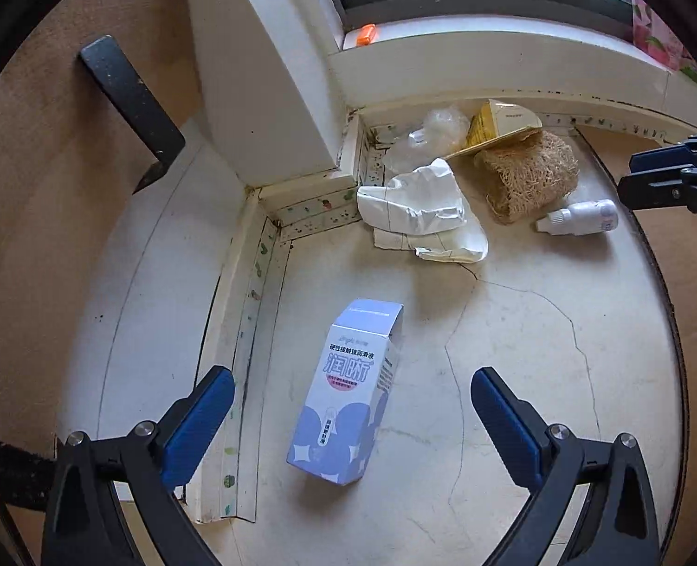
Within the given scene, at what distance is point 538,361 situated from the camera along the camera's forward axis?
5.64 inches

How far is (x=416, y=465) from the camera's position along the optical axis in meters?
0.14

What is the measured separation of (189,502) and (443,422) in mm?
175

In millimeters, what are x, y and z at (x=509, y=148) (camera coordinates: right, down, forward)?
(119, -100, 171)

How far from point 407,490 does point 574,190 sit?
10.45 inches

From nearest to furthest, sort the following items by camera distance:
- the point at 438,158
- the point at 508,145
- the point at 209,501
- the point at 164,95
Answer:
1. the point at 164,95
2. the point at 209,501
3. the point at 508,145
4. the point at 438,158

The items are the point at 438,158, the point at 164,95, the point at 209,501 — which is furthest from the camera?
the point at 438,158

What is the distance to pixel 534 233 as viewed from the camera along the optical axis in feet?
0.60

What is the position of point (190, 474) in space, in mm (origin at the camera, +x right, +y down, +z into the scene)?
(-51, 61, 67)

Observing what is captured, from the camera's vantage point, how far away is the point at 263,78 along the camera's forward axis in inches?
5.90

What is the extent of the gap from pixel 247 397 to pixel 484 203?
238mm

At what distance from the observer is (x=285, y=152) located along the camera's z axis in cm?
21.0

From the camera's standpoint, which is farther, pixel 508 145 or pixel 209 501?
pixel 508 145

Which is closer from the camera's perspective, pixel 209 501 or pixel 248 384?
pixel 209 501

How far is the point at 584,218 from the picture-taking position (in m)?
0.15

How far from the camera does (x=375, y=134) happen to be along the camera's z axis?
0.908ft

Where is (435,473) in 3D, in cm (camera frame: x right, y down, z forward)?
(5.0, 11.0, 13.4)

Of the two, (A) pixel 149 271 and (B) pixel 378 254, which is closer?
(A) pixel 149 271

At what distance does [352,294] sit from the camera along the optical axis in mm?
208

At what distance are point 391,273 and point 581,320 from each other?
0.465 feet

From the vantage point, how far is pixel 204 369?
0.563 ft

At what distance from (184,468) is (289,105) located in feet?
0.69

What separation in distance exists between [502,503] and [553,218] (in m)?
0.19
